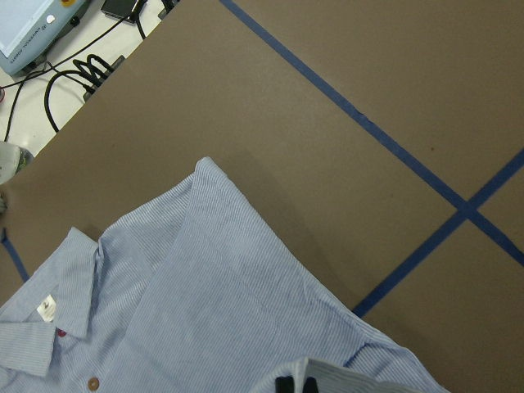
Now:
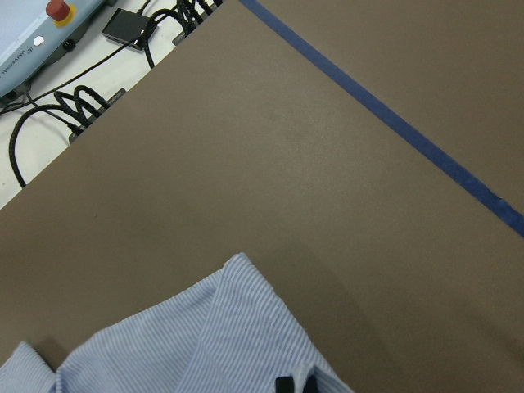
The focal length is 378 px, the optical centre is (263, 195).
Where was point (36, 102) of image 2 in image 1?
[56, 69]
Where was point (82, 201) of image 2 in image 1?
[102, 136]
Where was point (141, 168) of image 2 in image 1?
[141, 111]
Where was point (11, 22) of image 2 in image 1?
[28, 4]
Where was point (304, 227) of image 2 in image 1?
[248, 140]
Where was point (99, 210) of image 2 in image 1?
[115, 141]
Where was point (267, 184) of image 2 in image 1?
[225, 116]
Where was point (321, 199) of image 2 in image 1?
[259, 122]
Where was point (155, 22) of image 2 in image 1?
[144, 1]
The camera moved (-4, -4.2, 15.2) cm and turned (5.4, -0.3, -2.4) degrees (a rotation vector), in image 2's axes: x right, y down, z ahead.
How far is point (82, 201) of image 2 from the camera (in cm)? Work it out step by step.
Same point in image 1: (102, 136)
Lens distortion: small
With the camera's turn undone = (102, 136) rotated by (-5.4, 0.3, 2.4) degrees = (108, 166)
Shift in y = 166 − 201 = -35 px
Pixels from centre = 166 − 195 = -29 px
Depth = (focal length × move down − pixels from centre × move ahead) ÷ shift = (378 × (-4.2) − (-29) × 15.2) ÷ (-35) = (-1587.6 − (-440.8)) ÷ (-35) = -1146.8 ÷ (-35) = 32.8 cm
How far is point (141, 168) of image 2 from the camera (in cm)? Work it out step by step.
Same point in image 1: (141, 111)
Lens distortion: small
With the camera's turn undone = (141, 111) rotated by (-5.4, 0.3, 2.4) degrees = (148, 143)
Shift in y = 143 − 168 = -25 px
Pixels from centre = 143 − 195 = -52 px
Depth = (focal length × move down − pixels from centre × move ahead) ÷ shift = (378 × (-4.2) − (-52) × 15.2) ÷ (-25) = (-1587.6 − (-790.4)) ÷ (-25) = -797.2 ÷ (-25) = 31.9 cm
